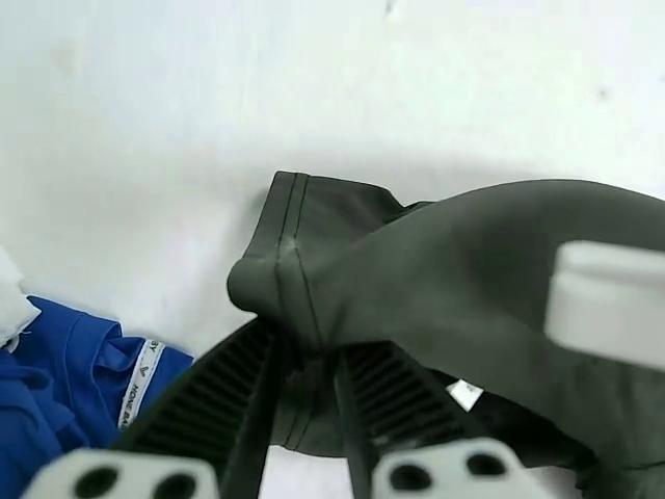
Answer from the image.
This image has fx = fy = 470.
In this photo, of pixel (x=331, y=32) and the bright blue cloth shirt seen at (x=73, y=375), the more distant one is pixel (x=331, y=32).
In camera coordinates, pixel (x=573, y=169) has a depth of 27.3 cm.
Between pixel (x=502, y=45) and pixel (x=211, y=401), the nearer to the camera turns out to be pixel (x=211, y=401).
The camera's distance to pixel (x=248, y=169) comes out to 27.7 cm.
The distance from the camera to pixel (x=610, y=60) is 28.1 cm.
